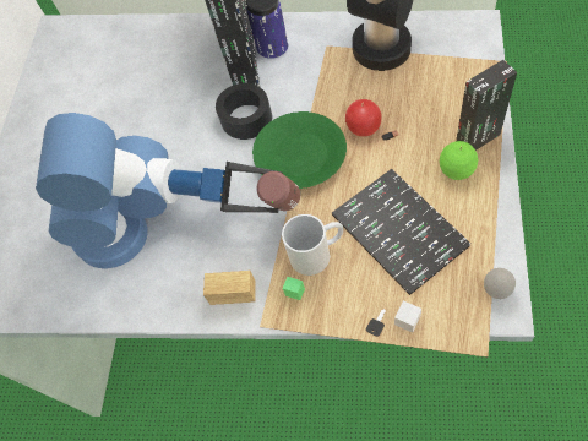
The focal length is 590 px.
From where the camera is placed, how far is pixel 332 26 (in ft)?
4.716

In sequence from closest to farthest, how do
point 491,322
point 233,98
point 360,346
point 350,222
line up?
point 491,322 → point 350,222 → point 233,98 → point 360,346

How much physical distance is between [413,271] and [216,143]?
20.22 inches

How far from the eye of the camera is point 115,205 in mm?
1117

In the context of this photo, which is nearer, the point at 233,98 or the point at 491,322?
the point at 491,322

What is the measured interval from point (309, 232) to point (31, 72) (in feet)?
2.638

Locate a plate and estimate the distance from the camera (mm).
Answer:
(301, 147), 1262 mm

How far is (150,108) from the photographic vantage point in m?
1.379

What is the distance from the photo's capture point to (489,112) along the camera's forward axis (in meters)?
1.114

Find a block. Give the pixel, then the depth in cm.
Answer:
(293,288), 106.5 cm

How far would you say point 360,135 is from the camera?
1.233 metres

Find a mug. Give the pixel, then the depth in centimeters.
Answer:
(306, 238), 114.1 centimeters

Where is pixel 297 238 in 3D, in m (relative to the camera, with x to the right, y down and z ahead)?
(0.007, 0.034, 1.127)

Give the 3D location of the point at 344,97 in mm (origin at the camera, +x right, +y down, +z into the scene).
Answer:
(114, -268, 1321)

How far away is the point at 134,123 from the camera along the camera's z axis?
4.473ft

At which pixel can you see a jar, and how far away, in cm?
[267,22], 131.7 cm

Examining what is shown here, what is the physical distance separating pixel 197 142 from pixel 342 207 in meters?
0.358

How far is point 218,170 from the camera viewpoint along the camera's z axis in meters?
1.121

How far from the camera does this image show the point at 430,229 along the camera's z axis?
3.661 ft

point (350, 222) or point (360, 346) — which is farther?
point (360, 346)

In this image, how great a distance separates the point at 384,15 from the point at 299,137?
299 millimetres
